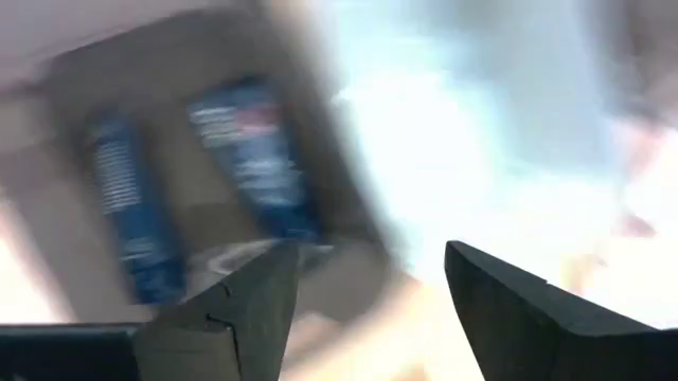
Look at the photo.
[request] Find the depth of pixel (334, 327). Reply in plain English.
[reply] The depth is 23.0cm.
[request] Going by depth from the camera, is pixel (583, 225) the nearer one relative to pixel (64, 199)? Answer yes or no.
[reply] No
[request] Estimate, in the real 3D scene, the distance from pixel (313, 169) to pixel (447, 158). Reply in plain English.
[reply] 9.8cm or so.
